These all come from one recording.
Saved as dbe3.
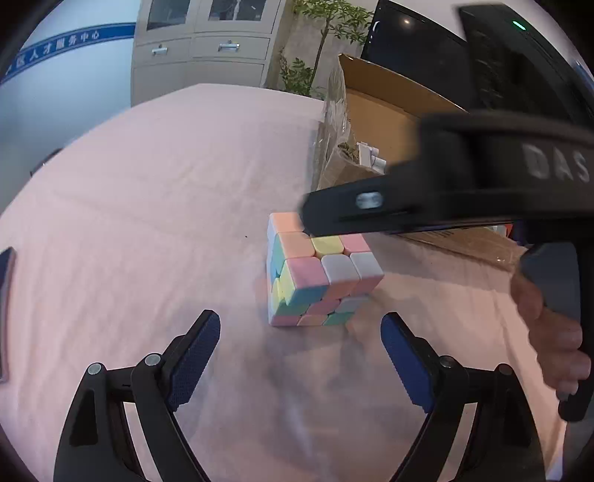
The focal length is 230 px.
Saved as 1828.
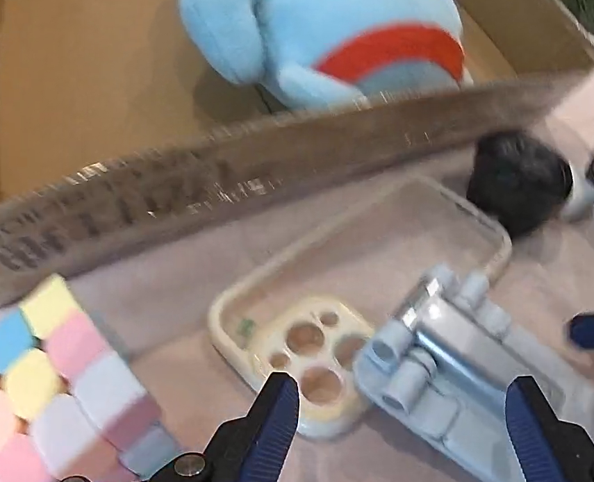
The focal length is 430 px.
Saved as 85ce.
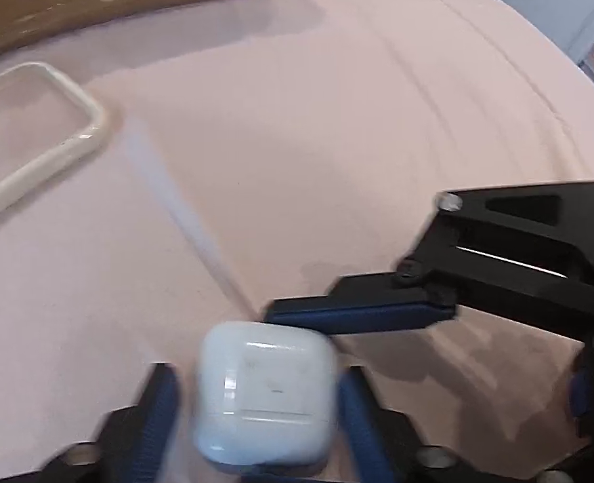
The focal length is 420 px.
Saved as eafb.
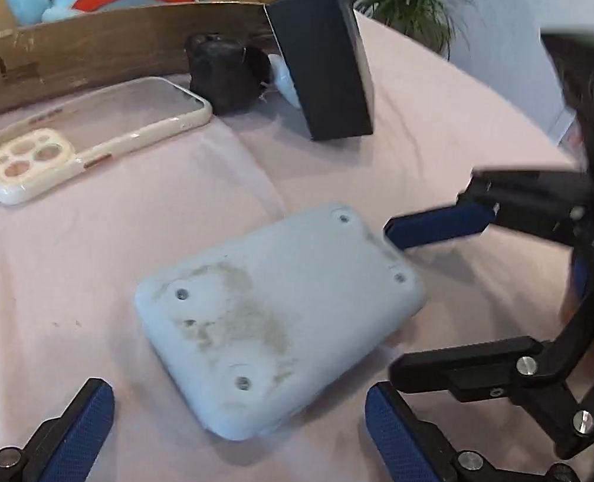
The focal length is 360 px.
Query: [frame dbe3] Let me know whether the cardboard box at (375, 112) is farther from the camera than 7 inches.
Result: Yes.
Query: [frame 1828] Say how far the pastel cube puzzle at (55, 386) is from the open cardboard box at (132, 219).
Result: 3.3 inches.
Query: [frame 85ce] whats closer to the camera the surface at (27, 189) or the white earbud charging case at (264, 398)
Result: The white earbud charging case at (264, 398).
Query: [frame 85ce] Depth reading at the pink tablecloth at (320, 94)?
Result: 8.8 inches.
